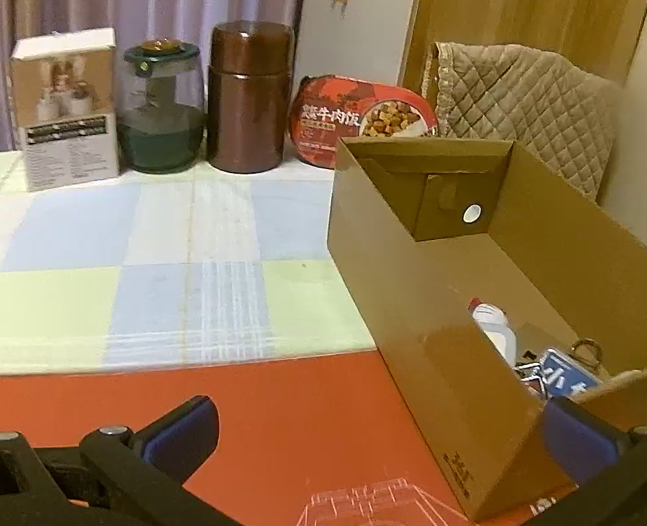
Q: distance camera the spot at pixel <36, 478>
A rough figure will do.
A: 7 cm
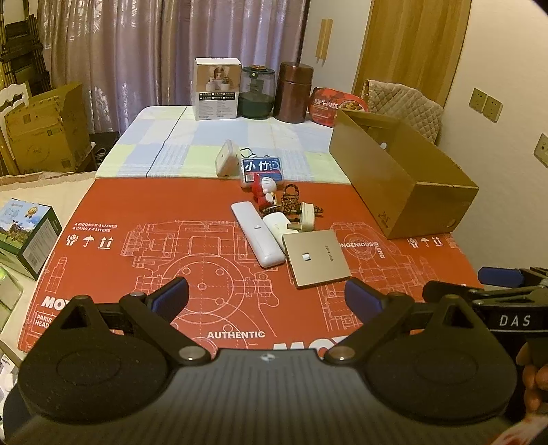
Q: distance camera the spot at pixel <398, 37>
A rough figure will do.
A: 69 cm
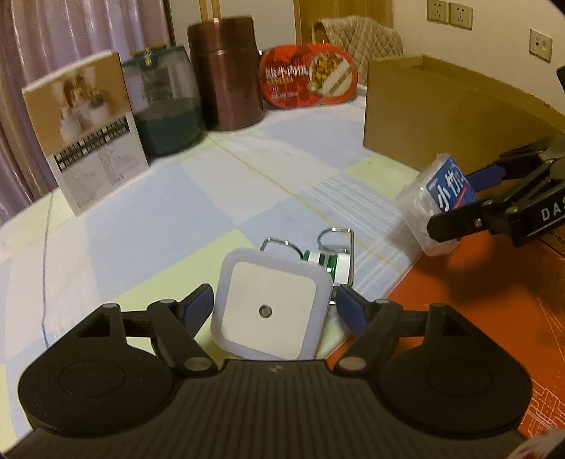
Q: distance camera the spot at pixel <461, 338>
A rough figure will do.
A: 6 cm
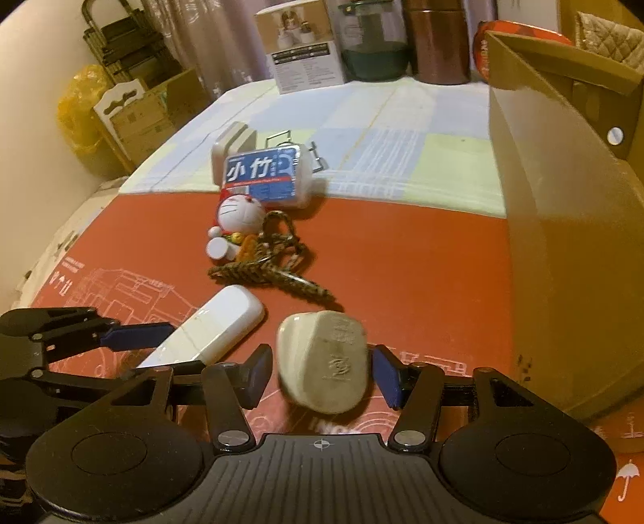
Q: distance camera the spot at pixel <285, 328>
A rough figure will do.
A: 13 cm
